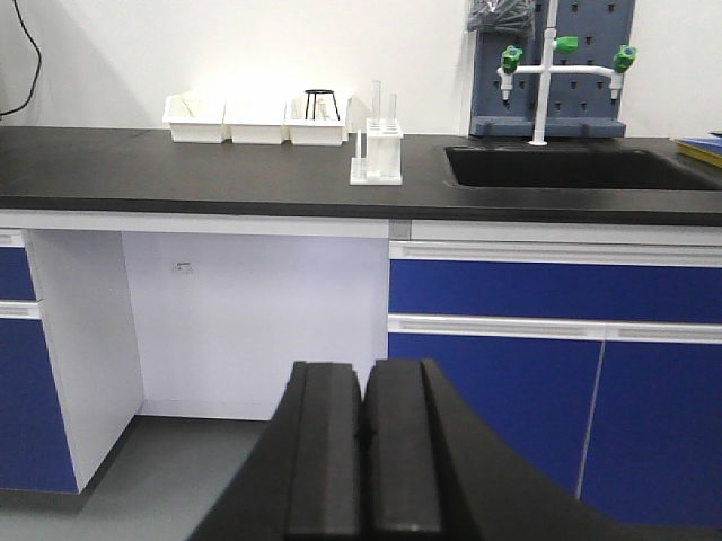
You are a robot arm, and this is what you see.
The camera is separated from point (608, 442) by 107 cm.
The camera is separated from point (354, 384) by 10 cm.
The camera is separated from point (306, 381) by 10 cm.
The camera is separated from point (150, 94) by 165 cm.
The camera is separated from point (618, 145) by 144 cm.
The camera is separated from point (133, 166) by 120 cm.
